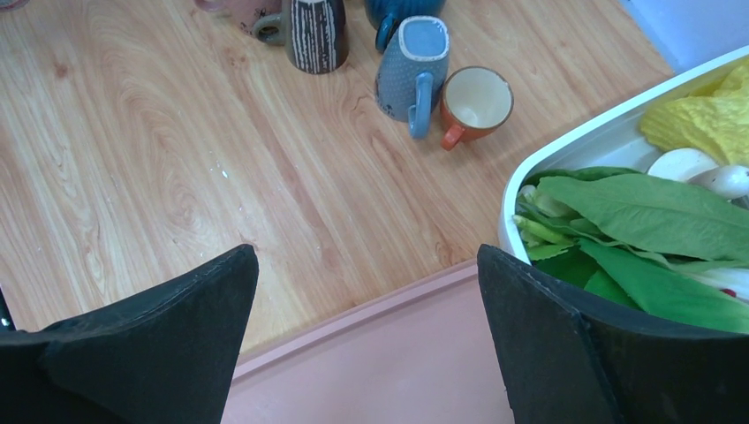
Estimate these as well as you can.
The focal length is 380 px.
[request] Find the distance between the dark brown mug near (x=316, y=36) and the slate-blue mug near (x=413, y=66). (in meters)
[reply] That's roughly 0.097 m.
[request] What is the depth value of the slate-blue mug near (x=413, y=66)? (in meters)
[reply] It's roughly 0.314 m from the lens.
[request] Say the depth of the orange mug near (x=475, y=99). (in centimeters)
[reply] It's 34.4 cm away.
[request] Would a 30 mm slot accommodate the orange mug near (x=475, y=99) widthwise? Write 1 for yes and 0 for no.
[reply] 0
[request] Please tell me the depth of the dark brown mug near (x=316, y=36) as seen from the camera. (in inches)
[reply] Somewhere near 13.5 in.
